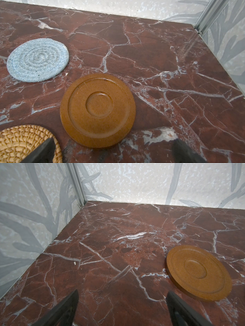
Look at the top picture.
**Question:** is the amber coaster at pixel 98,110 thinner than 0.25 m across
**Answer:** Yes.

